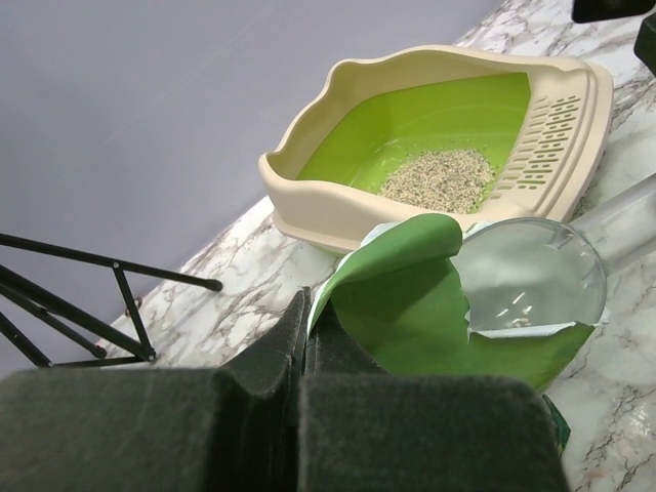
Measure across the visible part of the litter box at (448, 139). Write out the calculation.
Real size ~ 35.3 cm
Endpoints: (259, 168), (610, 115)
Size in the image = sqrt((610 - 259)**2 + (168 - 115)**2) = 355 px
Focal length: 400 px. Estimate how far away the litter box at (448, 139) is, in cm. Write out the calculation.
Depth = focal length * real size / size in the image = 400 * 35.3 / 355 = 39.8 cm
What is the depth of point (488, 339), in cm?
14.9
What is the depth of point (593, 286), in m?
0.15
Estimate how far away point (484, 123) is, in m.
0.52
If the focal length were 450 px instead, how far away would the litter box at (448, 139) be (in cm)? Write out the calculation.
Depth = focal length * real size / size in the image = 450 * 35.3 / 355 = 44.7 cm
